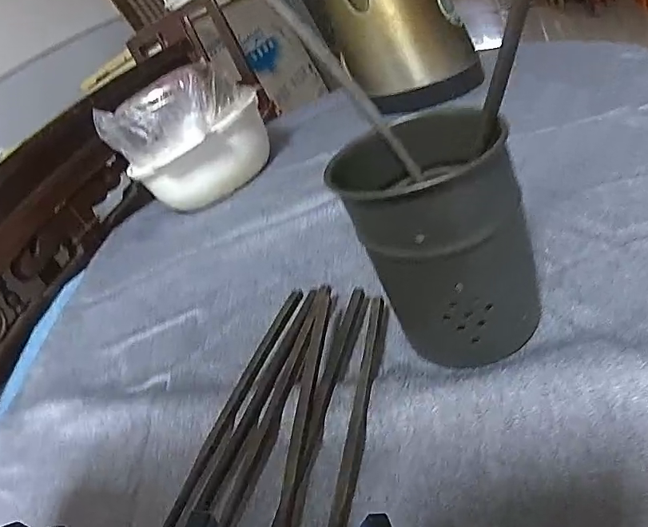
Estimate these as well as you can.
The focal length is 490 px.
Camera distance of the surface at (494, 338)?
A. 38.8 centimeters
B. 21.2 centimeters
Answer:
B.
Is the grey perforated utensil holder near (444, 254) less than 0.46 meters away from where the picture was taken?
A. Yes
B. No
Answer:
A.
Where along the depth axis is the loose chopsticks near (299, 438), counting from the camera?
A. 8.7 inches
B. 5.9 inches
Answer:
A.
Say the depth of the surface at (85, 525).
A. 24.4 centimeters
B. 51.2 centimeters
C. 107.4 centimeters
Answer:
A.
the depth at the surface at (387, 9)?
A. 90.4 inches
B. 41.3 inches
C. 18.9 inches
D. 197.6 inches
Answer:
C.
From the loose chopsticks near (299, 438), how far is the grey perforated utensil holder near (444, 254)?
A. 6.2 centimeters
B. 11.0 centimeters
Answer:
B.
